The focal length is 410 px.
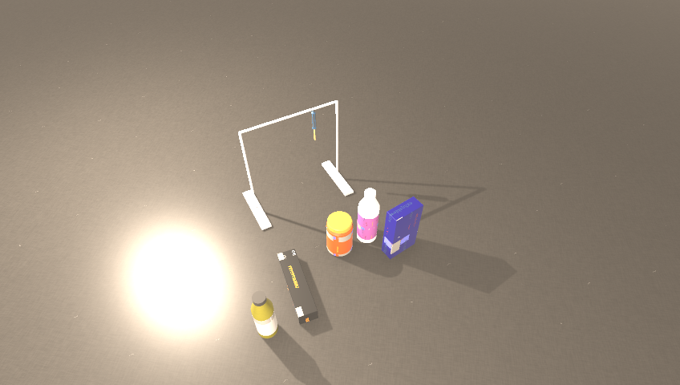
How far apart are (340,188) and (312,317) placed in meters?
0.44

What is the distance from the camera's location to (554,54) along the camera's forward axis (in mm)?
1876

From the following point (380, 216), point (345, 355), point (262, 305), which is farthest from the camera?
point (380, 216)

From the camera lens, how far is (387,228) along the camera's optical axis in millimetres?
1065

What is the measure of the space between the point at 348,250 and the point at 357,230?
0.223 feet

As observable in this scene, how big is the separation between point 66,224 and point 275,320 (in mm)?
728

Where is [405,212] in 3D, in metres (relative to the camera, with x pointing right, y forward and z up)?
(0.162, 1.025, -0.051)

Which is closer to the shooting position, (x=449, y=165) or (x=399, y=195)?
(x=399, y=195)

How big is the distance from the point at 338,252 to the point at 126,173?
2.522 feet

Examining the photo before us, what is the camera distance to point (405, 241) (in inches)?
43.88

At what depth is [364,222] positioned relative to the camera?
1.10m

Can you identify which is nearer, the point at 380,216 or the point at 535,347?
the point at 535,347

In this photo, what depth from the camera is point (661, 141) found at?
1.47 m

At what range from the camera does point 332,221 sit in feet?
3.50

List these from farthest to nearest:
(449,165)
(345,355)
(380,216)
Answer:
(449,165)
(380,216)
(345,355)

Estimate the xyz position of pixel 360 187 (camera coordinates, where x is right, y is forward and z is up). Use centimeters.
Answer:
(6.5, 131.4, 1.7)

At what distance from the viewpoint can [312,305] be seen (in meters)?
1.00

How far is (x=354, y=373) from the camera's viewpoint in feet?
3.04

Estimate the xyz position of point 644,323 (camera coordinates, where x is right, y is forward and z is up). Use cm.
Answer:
(74.5, 101.0, -32.1)

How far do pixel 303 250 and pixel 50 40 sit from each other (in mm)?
1734

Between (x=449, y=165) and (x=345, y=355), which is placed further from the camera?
(x=449, y=165)

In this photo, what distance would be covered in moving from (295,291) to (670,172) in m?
1.29

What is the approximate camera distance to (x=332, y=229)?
1.06m
